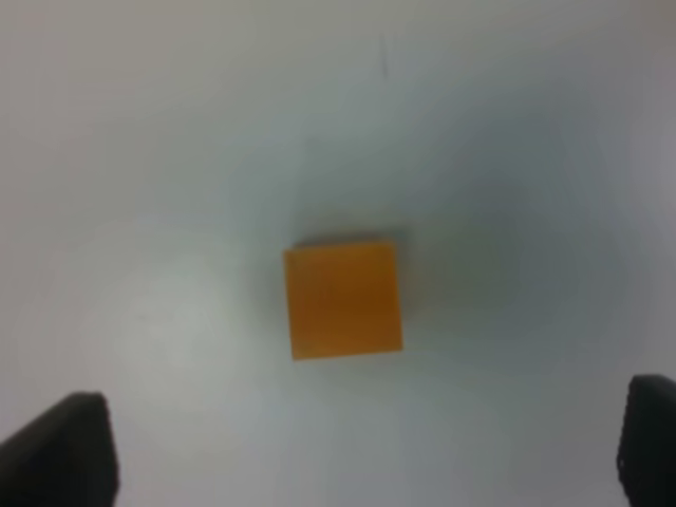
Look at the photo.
Range to the spot at pixel x=170, y=87?
Options: 10.3 inches | 20.7 inches
10.3 inches
Range to the spot at pixel x=592, y=222?
Options: 5.2 inches | 10.3 inches
10.3 inches
Range to the spot at pixel x=225, y=280?
Options: 4.7 inches | 15.3 inches | 7.0 inches | 10.3 inches
10.3 inches
Range to the spot at pixel x=475, y=278?
Options: 10.3 inches | 5.8 inches
10.3 inches
Range to the spot at pixel x=520, y=404?
Options: 5.9 inches | 10.3 inches
10.3 inches
